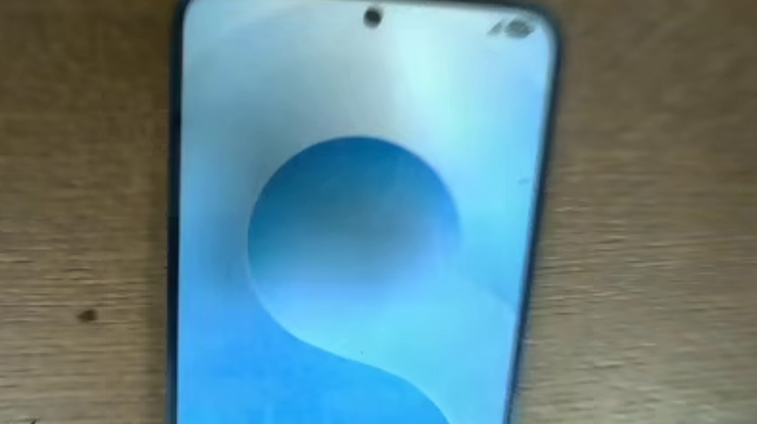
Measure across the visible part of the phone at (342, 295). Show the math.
Real span ≈ 7.5 cm
Edges: (171, 289), (524, 303)
Span in pixels = √((524 - 171)² + (303 - 289)²) = 353 px
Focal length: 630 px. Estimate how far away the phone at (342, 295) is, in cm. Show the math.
Depth = focal length × real span / span in pixels = 630 × 7.5 / 353 = 13.4 cm
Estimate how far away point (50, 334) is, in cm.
13.7
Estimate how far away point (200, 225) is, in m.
0.13
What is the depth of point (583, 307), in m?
0.14
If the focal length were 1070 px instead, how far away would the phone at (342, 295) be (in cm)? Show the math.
Depth = focal length × real span / span in pixels = 1070 × 7.5 / 353 = 22.7 cm
